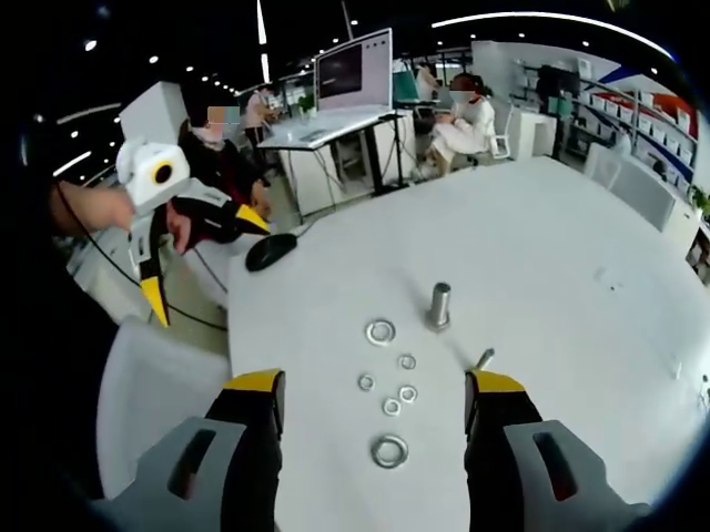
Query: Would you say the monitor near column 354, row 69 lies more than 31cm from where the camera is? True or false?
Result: True
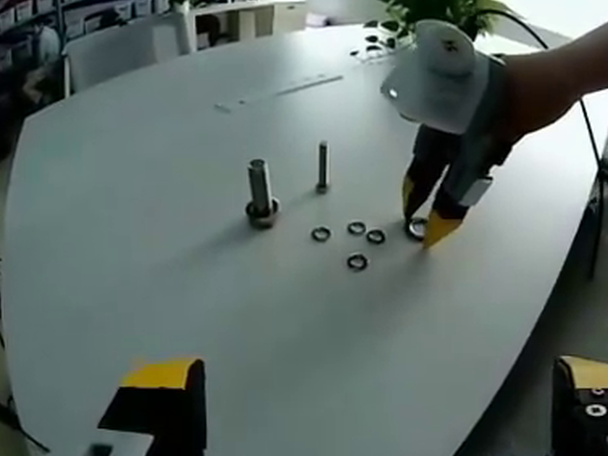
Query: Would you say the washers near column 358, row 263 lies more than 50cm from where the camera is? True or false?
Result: False
